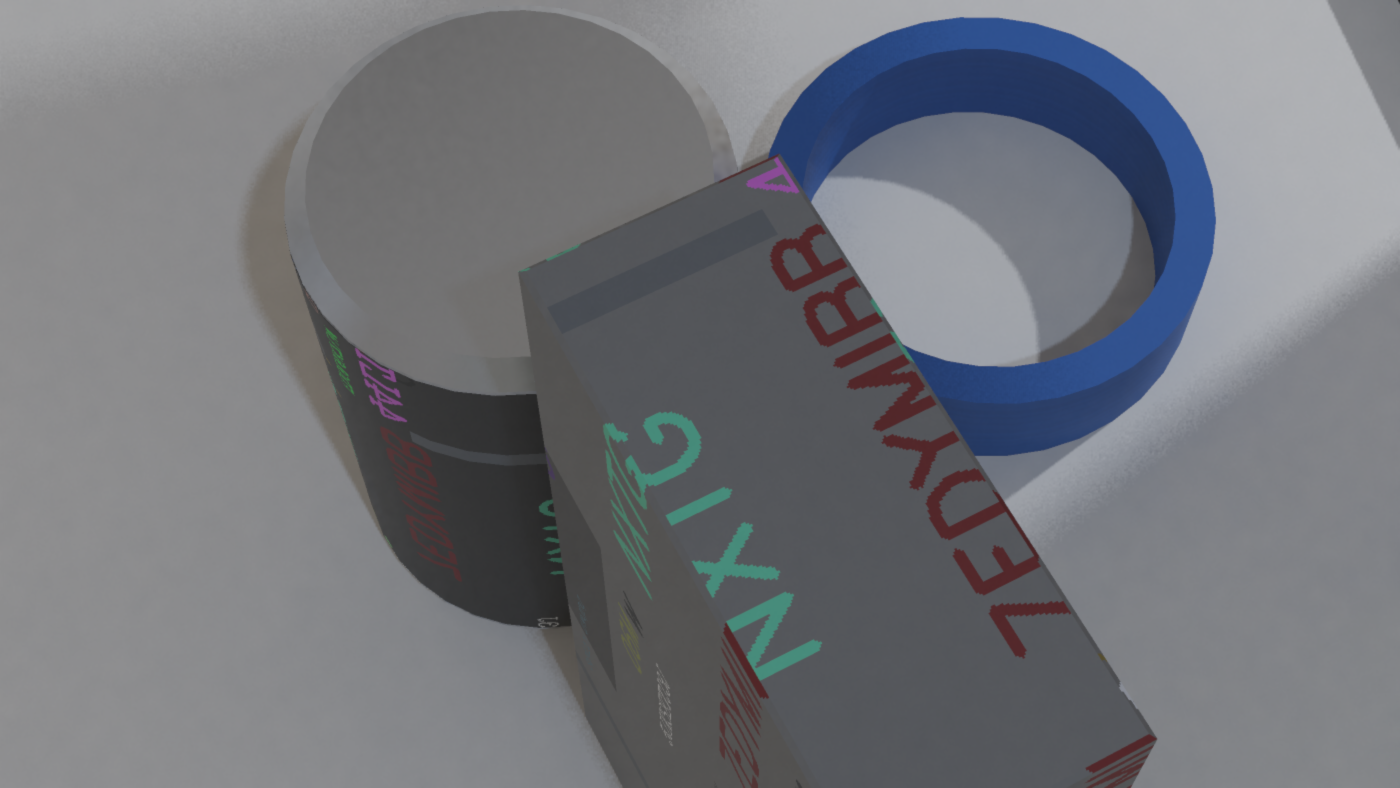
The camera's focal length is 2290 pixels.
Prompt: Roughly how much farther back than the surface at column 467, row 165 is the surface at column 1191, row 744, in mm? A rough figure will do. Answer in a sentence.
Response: Compared with the surface at column 467, row 165, the surface at column 1191, row 744 is farther from the lens by 70mm.

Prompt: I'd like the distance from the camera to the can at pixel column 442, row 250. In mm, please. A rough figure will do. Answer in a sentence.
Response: Seen from the camera, the can at pixel column 442, row 250 lies at a depth of 363mm.

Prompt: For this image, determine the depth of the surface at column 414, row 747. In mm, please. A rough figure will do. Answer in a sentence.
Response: From where the picture was taken, the surface at column 414, row 747 is about 440mm away.

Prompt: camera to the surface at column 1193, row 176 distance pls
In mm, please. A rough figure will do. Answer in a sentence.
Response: The z-distance from the camera to the surface at column 1193, row 176 is 470mm.

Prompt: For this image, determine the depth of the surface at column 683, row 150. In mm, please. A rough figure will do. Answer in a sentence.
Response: The distance from the camera to the surface at column 683, row 150 is 371mm.

